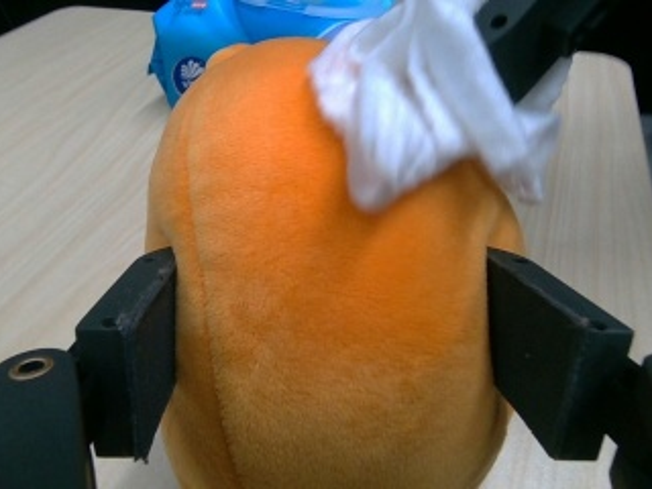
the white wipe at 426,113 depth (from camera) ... 9 centimeters
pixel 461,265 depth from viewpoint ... 8 centimeters
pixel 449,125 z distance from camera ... 9 centimeters
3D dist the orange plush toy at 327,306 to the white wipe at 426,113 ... 4 centimeters
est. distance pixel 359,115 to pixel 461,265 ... 3 centimeters
